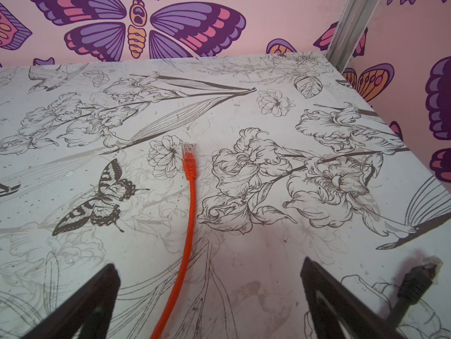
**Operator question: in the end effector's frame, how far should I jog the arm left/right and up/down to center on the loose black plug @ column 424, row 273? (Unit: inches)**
Move the gripper 6.4 inches right and 1.8 inches down.

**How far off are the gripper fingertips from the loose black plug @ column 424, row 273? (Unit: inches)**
My estimate: 6.8 inches.

